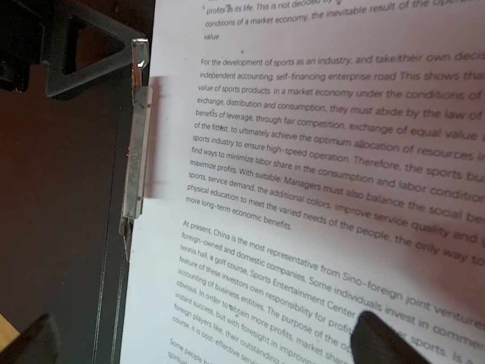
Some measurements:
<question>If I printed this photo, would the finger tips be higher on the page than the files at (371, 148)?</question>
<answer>No.</answer>
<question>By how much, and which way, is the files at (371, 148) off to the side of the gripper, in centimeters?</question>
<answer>It comes to 6.8 cm to the right.</answer>
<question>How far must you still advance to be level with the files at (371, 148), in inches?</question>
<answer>About 1.9 in.</answer>
